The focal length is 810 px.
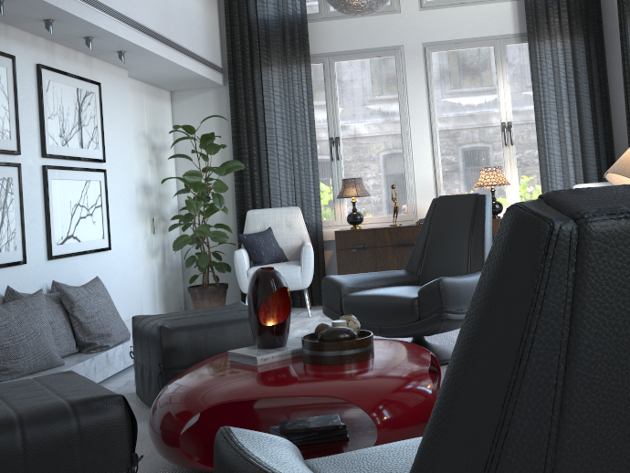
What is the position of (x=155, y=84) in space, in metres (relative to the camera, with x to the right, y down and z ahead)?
(-1.28, -1.22, 6.49)

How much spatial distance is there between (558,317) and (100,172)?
15.4 feet

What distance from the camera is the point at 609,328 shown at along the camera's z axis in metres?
0.85

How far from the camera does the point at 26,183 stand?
14.3 ft

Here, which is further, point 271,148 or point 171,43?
point 271,148

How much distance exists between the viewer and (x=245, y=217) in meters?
6.77

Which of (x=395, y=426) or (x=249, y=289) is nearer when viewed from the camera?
(x=395, y=426)

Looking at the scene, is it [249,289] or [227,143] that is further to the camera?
[227,143]

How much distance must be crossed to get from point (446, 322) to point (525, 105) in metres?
3.31

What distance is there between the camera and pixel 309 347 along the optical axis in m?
2.70

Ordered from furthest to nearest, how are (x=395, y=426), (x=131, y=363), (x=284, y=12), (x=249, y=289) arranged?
1. (x=284, y=12)
2. (x=131, y=363)
3. (x=249, y=289)
4. (x=395, y=426)

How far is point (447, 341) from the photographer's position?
4.57 metres

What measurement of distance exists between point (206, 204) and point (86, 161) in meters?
1.48

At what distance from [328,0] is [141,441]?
3.09 meters

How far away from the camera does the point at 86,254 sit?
4999mm

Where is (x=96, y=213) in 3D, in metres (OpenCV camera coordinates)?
(-1.36, -0.15, 5.12)

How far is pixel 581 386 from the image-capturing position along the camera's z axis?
86cm

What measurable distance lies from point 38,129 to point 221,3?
110 inches

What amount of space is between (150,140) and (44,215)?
6.61 feet

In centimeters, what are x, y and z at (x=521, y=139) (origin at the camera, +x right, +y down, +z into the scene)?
(168, -79, 647)

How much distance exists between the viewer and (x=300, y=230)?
653cm

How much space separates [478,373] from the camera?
0.89 meters

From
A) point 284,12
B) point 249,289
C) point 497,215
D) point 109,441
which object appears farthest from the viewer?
point 284,12
